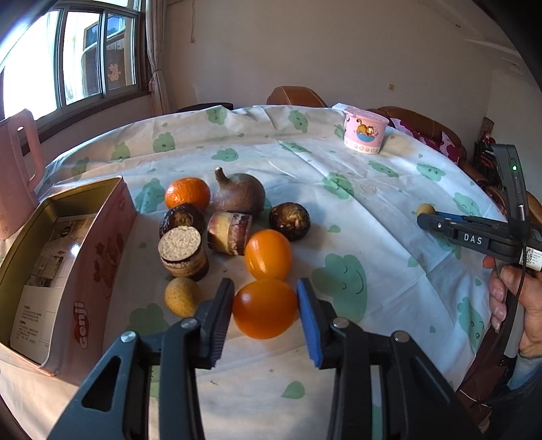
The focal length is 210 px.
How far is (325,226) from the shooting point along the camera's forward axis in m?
0.196

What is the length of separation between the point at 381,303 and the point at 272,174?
0.204m

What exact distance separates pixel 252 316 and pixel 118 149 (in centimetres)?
39.9

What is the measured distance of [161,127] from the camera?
333 millimetres

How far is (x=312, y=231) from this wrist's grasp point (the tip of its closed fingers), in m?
0.083

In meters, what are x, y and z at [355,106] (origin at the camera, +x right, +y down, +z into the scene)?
(1.144, -1.584, 2.097)

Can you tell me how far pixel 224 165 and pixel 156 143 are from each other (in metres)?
0.166

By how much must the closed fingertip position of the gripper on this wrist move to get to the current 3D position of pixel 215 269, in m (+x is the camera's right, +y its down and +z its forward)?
(-0.038, -0.005, 0.024)

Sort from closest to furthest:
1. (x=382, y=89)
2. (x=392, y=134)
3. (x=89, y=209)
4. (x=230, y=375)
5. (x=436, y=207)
(x=230, y=375) → (x=89, y=209) → (x=436, y=207) → (x=392, y=134) → (x=382, y=89)

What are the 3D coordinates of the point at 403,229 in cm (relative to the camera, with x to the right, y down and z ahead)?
(15.7, -0.2, 19.8)

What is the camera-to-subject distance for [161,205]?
0.214 metres

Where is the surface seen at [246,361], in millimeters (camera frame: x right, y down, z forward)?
(-11, 76, 104)

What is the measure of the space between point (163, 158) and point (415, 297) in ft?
1.289

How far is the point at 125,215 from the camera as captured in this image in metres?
0.172

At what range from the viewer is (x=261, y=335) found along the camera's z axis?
101mm

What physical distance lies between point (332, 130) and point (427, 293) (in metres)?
0.421

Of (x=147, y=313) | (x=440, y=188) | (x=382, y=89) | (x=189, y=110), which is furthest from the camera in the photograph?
(x=382, y=89)

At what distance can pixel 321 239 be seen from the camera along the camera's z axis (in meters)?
0.183

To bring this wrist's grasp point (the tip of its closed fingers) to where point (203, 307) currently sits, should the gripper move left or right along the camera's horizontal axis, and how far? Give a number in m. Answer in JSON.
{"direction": "left", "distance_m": 0.030}

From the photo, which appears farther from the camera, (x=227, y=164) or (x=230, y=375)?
(x=227, y=164)

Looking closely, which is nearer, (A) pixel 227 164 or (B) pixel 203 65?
(A) pixel 227 164

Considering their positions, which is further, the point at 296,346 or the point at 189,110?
the point at 189,110

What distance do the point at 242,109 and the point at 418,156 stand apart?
0.402 meters

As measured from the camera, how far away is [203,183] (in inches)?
7.55

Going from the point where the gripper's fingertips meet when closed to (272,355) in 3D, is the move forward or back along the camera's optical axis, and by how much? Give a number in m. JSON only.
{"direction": "back", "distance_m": 0.023}

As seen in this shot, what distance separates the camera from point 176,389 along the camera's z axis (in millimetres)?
43

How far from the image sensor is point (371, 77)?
70.73 inches
